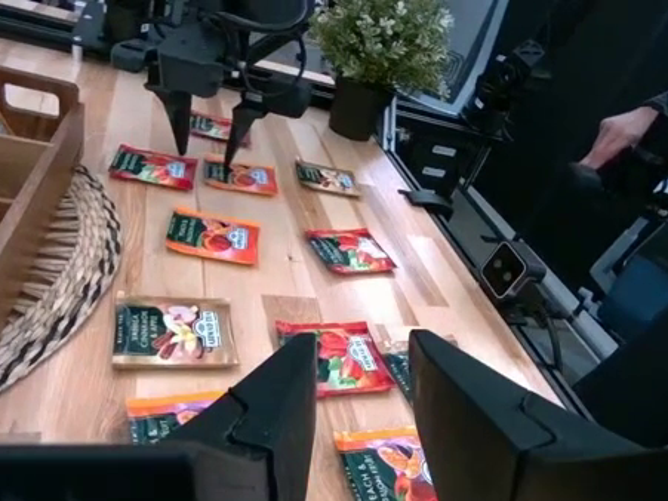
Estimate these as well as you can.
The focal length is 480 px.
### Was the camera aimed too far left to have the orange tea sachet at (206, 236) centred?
no

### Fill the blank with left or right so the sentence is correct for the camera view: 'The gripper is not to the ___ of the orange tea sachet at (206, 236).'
left

